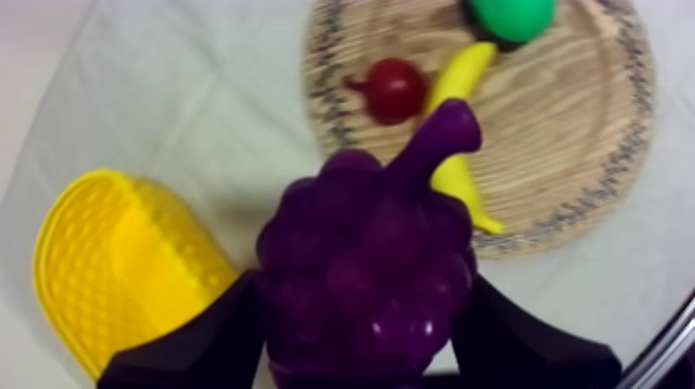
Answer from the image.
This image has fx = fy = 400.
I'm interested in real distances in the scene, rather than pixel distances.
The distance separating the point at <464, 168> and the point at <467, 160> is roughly 1.4 inches.
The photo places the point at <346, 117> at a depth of 13.3 inches.
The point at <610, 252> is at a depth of 12.4 inches.
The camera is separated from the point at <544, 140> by 12.4 inches.
